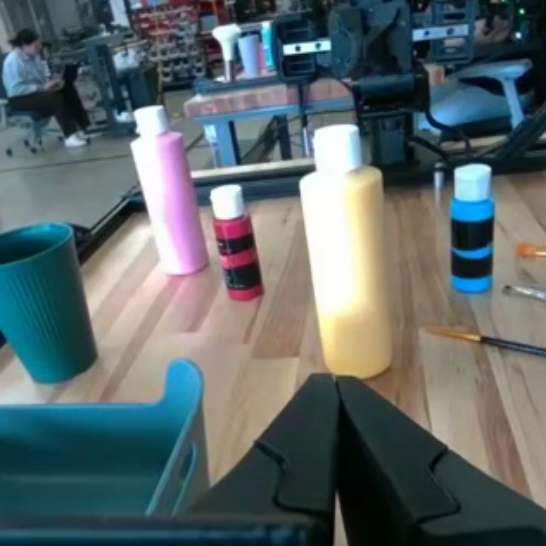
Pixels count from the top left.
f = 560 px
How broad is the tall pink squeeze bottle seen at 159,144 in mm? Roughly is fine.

The estimated width of the tall pink squeeze bottle seen at 159,144 is 49 mm.

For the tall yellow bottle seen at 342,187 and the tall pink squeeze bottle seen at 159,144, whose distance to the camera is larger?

Checking the tall yellow bottle seen at 342,187 against the tall pink squeeze bottle seen at 159,144, the farther from the camera turns out to be the tall pink squeeze bottle.

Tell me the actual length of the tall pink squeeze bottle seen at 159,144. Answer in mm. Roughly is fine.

Based on the photo, the length of the tall pink squeeze bottle seen at 159,144 is estimated at 164 mm.

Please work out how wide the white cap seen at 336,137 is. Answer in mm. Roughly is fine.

A gripper closing on the white cap seen at 336,137 needs an opening of about 26 mm.

